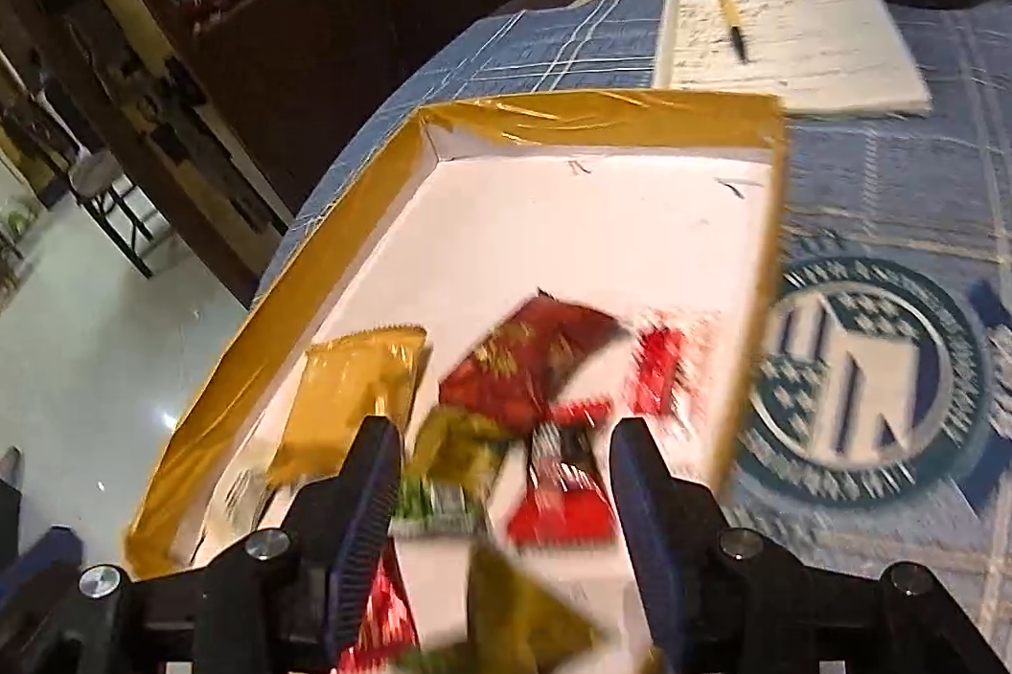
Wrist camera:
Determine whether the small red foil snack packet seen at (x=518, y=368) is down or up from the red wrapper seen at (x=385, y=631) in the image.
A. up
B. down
A.
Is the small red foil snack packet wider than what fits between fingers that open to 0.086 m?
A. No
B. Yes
A.
